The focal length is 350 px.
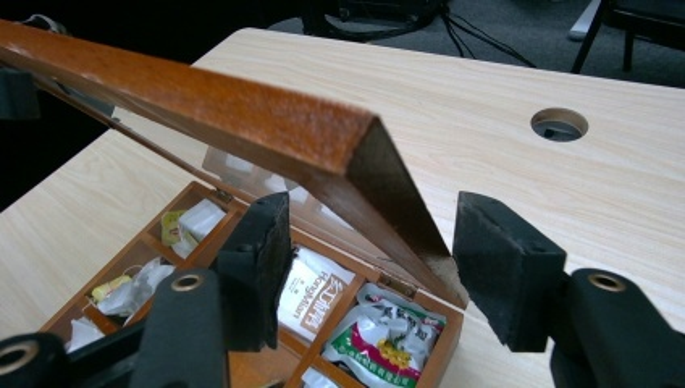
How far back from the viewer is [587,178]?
0.978ft

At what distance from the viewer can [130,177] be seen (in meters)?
0.438

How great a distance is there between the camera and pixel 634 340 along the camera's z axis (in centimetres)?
5.1

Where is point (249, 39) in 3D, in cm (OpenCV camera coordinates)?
(-15.7, -26.7, 60.0)

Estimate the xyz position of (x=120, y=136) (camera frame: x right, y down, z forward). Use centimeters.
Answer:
(-31.7, -8.4, 50.0)

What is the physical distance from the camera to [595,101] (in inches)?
13.70

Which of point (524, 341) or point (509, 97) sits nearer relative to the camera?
point (524, 341)

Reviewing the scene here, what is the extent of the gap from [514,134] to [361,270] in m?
0.222

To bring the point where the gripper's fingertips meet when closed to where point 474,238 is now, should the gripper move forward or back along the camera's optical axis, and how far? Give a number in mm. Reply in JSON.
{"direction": "back", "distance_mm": 27}

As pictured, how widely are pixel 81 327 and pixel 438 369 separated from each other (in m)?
0.254

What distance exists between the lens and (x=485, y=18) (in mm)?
1580

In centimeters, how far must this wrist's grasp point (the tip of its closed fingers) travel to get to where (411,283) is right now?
12.0

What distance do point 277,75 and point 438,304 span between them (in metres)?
0.414

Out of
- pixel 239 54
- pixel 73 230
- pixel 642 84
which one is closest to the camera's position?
pixel 642 84

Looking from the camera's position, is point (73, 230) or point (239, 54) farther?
point (239, 54)

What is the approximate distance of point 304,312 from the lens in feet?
0.771

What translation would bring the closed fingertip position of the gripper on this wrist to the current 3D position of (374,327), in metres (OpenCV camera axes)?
(0.011, 0.073, 0.103)

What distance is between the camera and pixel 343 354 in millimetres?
207

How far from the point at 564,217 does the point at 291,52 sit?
1.430ft

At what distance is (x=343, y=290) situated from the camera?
0.244 metres

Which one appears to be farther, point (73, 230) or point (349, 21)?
point (349, 21)

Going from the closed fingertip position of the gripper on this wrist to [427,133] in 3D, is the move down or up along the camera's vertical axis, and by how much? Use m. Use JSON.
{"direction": "up", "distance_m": 0.073}

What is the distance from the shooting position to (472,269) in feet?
0.284

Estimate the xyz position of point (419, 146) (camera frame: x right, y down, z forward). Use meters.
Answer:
(0.081, -0.050, 0.363)

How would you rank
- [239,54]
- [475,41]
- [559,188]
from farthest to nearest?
[475,41], [239,54], [559,188]

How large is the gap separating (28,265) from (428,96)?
48.2 centimetres
